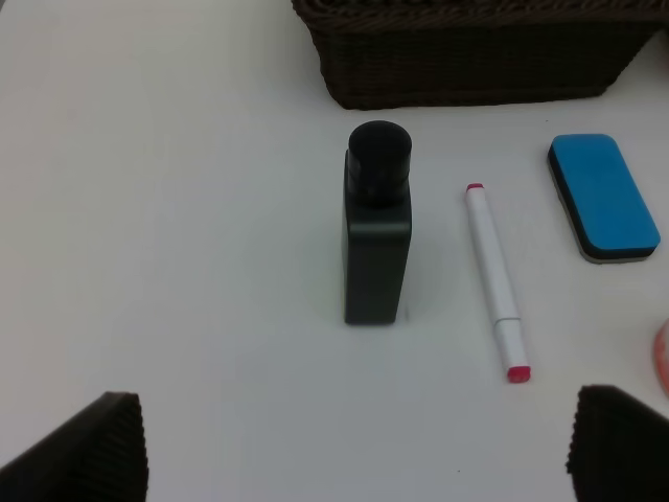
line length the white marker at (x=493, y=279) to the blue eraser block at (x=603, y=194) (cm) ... 11.4
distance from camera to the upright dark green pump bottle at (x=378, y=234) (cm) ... 33.2
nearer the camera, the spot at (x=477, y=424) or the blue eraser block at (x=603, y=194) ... spot at (x=477, y=424)
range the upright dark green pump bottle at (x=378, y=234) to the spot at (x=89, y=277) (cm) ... 21.4
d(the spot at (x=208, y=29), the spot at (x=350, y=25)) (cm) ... 20.2
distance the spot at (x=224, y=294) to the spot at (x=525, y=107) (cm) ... 30.1
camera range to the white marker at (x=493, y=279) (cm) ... 42.2
